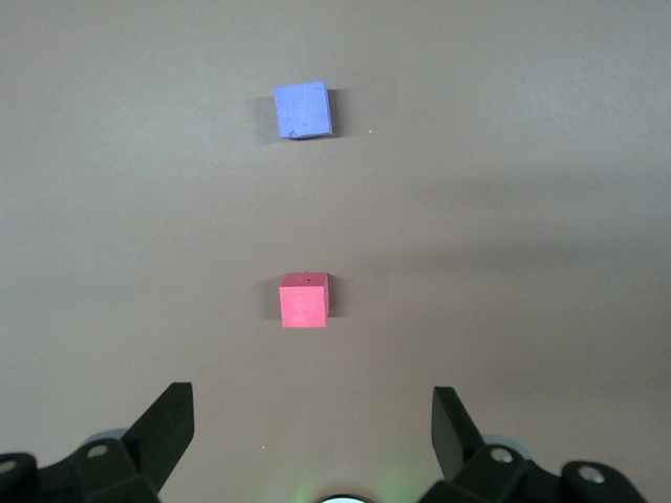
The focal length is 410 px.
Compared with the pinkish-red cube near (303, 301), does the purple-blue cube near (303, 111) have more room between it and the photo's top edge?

no

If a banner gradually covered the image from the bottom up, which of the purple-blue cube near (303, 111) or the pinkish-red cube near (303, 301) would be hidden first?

the pinkish-red cube

